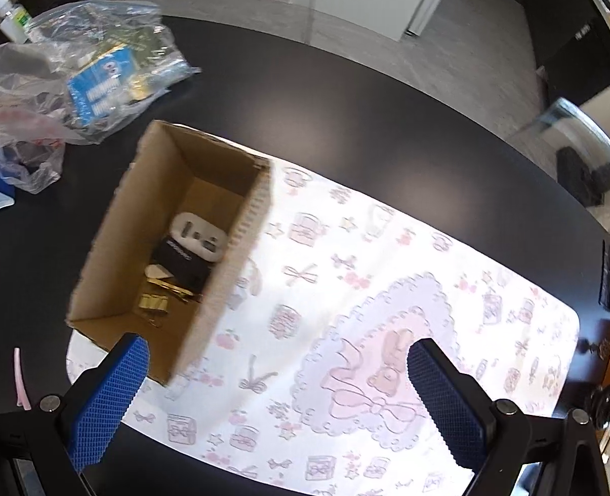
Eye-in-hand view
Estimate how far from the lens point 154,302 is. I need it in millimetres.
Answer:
The camera is 325 millimetres from point 154,302.
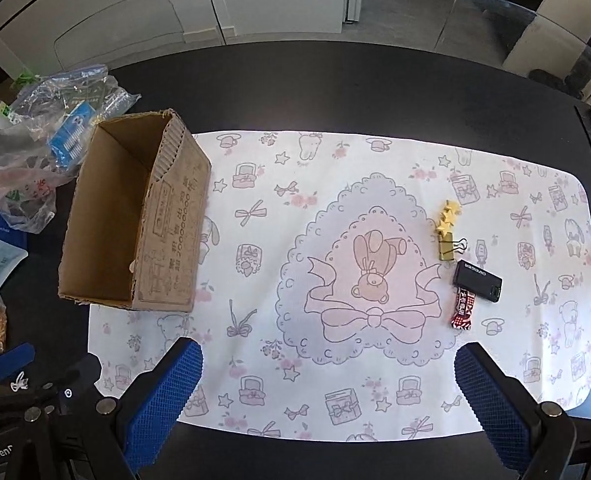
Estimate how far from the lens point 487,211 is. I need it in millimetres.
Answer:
The camera is 355 millimetres from point 487,211.
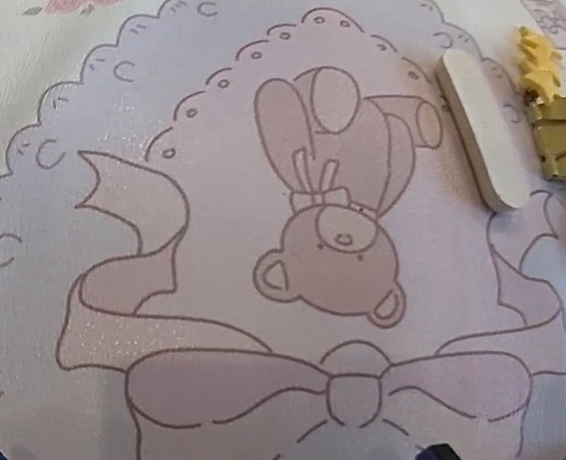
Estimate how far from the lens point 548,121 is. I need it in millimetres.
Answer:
The camera is 164 millimetres from point 548,121.
